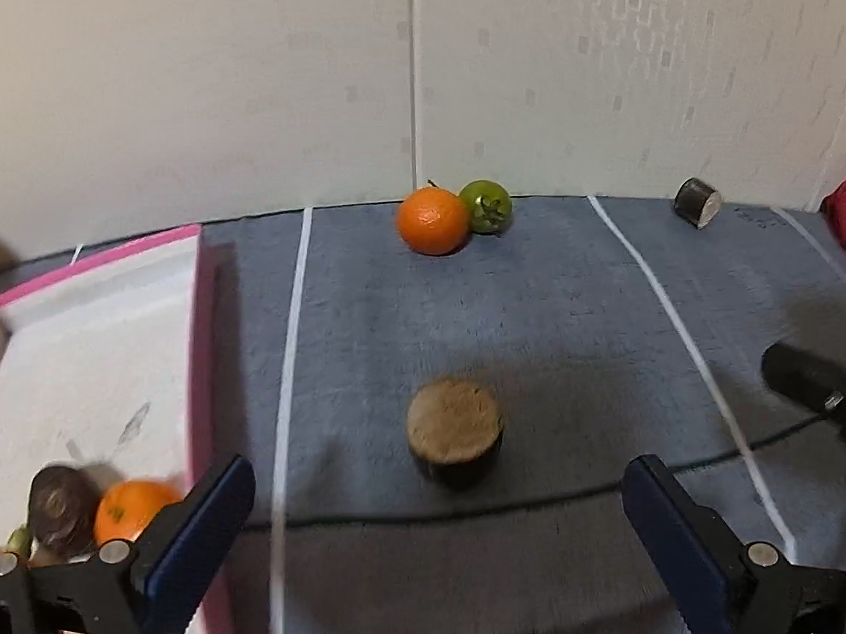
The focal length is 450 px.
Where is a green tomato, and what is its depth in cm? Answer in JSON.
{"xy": [486, 206], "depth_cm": 24.9}
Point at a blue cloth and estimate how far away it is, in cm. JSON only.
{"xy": [516, 327], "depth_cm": 21.5}
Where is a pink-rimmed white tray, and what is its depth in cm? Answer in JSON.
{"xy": [197, 342], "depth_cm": 17.8}
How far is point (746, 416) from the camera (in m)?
0.175
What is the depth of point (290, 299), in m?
0.227
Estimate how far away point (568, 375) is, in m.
0.195
